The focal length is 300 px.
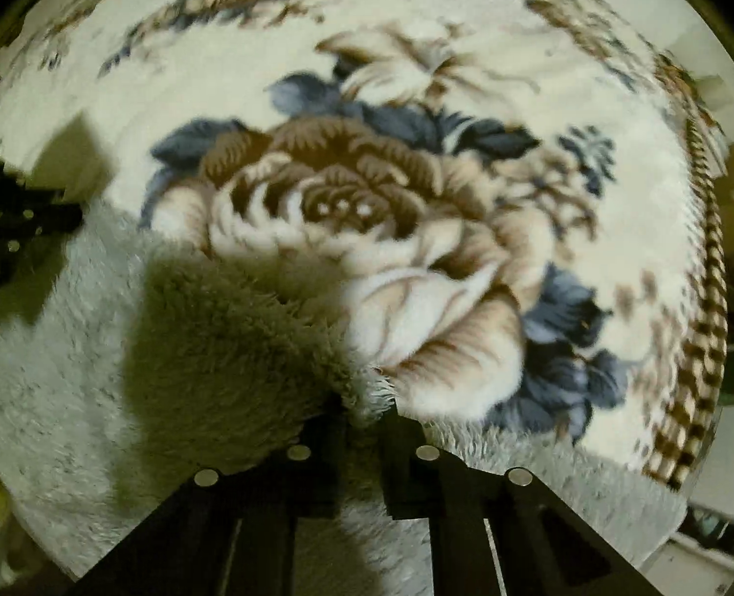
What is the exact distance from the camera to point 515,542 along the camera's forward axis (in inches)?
1.71

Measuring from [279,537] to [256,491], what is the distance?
0.049 ft

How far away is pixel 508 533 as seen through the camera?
0.05 metres

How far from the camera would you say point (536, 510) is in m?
0.05

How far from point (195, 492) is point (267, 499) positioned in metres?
0.02

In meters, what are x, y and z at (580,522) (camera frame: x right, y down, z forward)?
(0.050, 0.051, 0.041)

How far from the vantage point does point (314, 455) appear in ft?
0.23

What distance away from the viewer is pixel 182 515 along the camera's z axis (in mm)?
45

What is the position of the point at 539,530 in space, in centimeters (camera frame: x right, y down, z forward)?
(3.8, 4.9, 4.3)

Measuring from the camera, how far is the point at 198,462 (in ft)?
0.23

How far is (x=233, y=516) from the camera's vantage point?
50 mm

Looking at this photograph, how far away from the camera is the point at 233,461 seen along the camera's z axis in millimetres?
71
